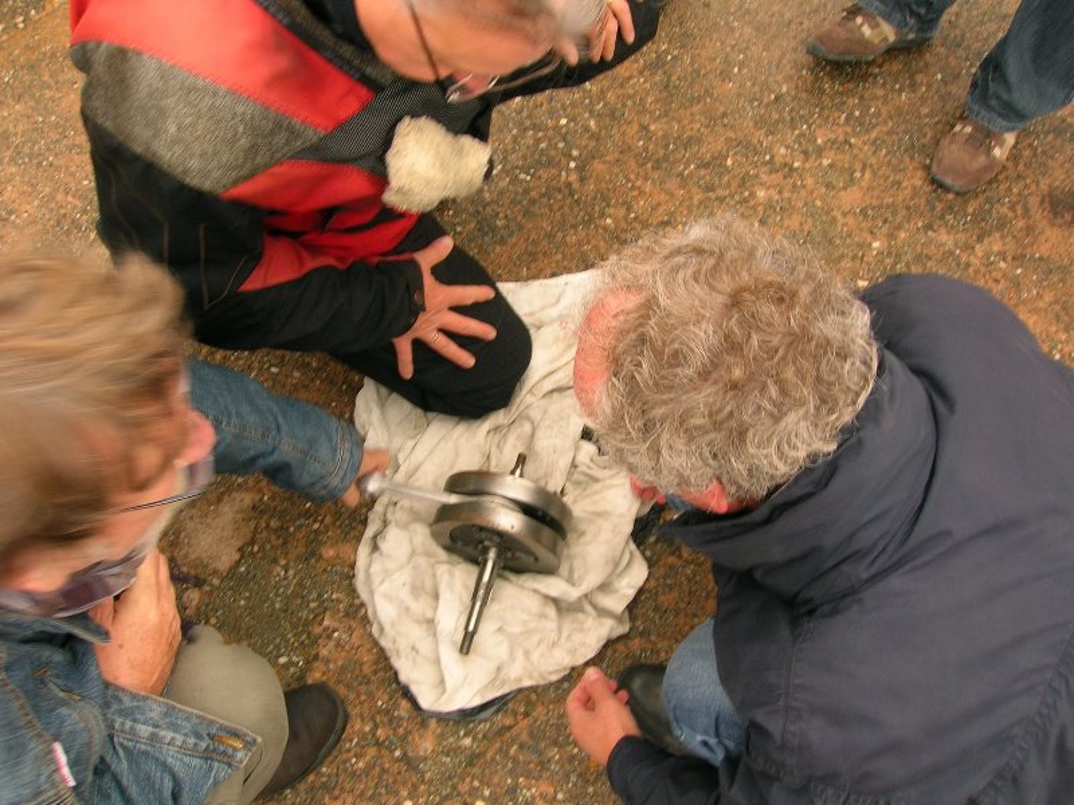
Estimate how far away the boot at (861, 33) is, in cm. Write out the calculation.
Opposite edges: (807, 49), (929, 35)
Real size across the line of sight ~ 24.1 cm
Apparent size = sqrt((929 - 807)**2 + (49 - 35)**2) = 123 px
Focal length ~ 1050 px
Depth = focal length * real size / apparent size = 1050 * 24.1 / 123 = 205.7 cm
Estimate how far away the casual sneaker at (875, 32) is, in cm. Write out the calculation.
Opposite edges: (808, 50), (930, 36)
Real size across the line of sight ~ 24.2 cm
Apparent size = sqrt((930 - 808)**2 + (50 - 36)**2) = 123 px
Depth = focal length * real size / apparent size = 1050 * 24.2 / 123 = 206.6 cm
